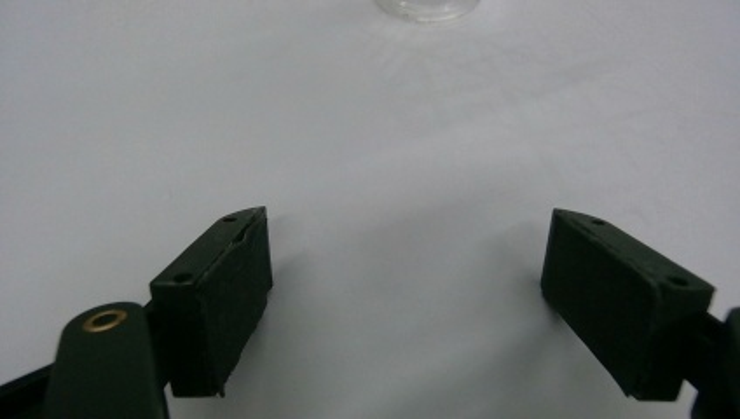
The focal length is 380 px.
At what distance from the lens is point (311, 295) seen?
106mm

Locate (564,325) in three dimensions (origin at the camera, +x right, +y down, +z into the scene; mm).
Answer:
(52, 31, 101)

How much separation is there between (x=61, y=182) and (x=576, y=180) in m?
0.172

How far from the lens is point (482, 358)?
0.098 metres

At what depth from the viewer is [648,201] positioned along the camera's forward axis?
4.71 inches

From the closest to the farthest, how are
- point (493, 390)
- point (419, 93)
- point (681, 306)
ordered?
1. point (681, 306)
2. point (493, 390)
3. point (419, 93)

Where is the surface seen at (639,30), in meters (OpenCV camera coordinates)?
(0.115, -0.077, 0.160)

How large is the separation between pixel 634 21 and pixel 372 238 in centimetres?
15.3

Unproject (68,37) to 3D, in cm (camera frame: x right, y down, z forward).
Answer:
(-13.1, -7.5, 16.4)

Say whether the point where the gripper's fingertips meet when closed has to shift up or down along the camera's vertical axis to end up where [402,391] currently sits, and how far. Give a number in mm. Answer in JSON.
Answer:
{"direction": "down", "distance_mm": 38}

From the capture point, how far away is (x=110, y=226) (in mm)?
118

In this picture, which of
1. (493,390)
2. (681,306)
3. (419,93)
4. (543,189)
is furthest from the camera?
(419,93)

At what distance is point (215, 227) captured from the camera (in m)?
0.081

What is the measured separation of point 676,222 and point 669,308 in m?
0.073

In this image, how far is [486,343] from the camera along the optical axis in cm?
9.9

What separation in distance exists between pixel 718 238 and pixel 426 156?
0.298ft

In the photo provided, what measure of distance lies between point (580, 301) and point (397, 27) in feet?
0.439

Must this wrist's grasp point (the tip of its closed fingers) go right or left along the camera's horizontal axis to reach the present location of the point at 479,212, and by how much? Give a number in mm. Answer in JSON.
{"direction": "right", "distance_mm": 24}

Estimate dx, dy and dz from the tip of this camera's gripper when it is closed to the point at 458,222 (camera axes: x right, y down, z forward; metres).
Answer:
(0.018, -0.004, 0.003)

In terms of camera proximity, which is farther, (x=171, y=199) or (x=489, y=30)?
(x=489, y=30)

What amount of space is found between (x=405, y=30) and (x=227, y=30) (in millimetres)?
77

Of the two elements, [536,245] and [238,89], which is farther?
[238,89]

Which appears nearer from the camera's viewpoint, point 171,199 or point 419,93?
point 171,199

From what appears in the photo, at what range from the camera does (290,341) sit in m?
0.100

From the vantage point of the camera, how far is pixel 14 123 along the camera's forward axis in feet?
0.460

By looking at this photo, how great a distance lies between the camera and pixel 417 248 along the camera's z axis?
113 mm

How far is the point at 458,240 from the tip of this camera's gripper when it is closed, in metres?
0.017
